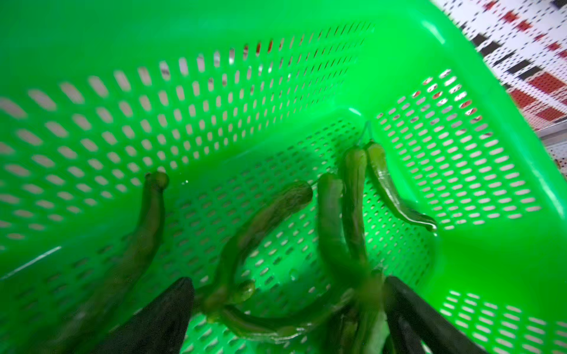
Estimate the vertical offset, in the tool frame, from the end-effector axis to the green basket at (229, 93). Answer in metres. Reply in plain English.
In gripper coordinates, the vertical correction needed to align with the green basket at (229, 93) is 0.076 m up.
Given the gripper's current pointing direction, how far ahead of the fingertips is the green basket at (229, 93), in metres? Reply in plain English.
Along where the gripper points, the separation between its tips and the green basket at (229, 93) is 0.058 m.
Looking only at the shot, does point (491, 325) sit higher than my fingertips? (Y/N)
N.
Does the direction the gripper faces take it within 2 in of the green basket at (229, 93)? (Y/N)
N
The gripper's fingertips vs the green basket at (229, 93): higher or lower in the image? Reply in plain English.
In the image, the gripper's fingertips appear lower than the green basket at (229, 93).
